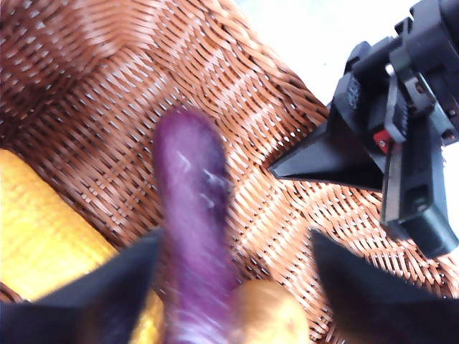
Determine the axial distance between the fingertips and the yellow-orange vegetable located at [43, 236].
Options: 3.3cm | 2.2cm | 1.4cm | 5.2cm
3.3cm

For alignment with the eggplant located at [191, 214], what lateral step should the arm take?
Left 1.7cm

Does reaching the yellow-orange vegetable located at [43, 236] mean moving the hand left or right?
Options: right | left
left

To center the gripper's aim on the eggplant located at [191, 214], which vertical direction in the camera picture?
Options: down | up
up

